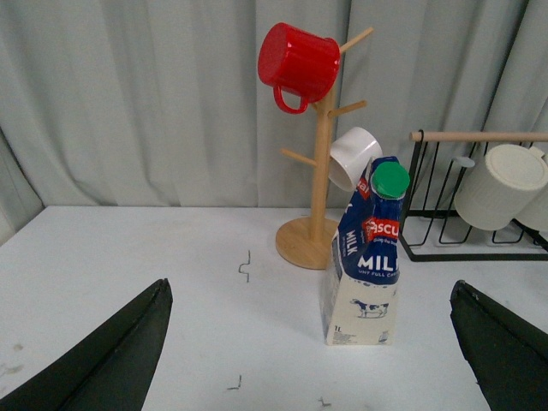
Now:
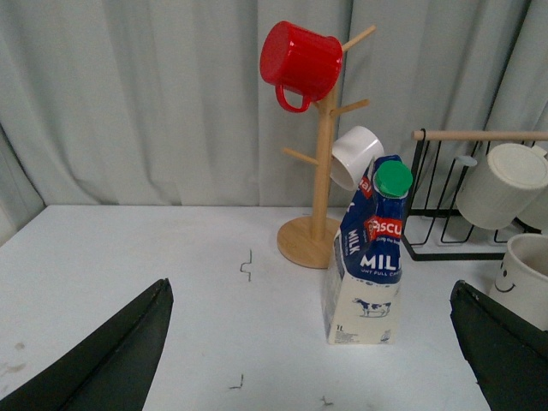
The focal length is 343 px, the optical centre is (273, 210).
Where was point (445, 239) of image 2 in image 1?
[443, 240]
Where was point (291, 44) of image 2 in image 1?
[289, 45]
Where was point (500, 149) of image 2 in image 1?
[498, 150]
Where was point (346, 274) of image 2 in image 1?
[344, 275]
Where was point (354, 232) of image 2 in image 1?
[351, 233]
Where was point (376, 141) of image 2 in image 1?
[374, 142]
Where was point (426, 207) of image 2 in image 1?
[425, 208]
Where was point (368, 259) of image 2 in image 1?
[366, 260]
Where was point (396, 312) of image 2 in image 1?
[393, 313]
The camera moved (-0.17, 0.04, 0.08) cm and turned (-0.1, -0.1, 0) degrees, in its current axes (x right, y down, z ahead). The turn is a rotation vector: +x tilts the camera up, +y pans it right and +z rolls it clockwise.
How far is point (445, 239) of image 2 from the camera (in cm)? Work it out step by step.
Same point in image 1: (443, 240)
Lens distortion: small
Corrected for the turn = (443, 240) rotated by (0.1, 0.1, 0) degrees = (444, 239)
Shift in x = 444 - 445 = -1 px, too small to triangulate
Depth ~ 54.5 cm
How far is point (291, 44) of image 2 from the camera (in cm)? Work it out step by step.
Same point in image 1: (289, 45)
Lens distortion: small
Corrected for the turn = (289, 45) rotated by (0.1, 0.1, 0) degrees = (290, 44)
Shift in x = 290 - 291 = -1 px, too small to triangulate
Depth ~ 34.1 cm
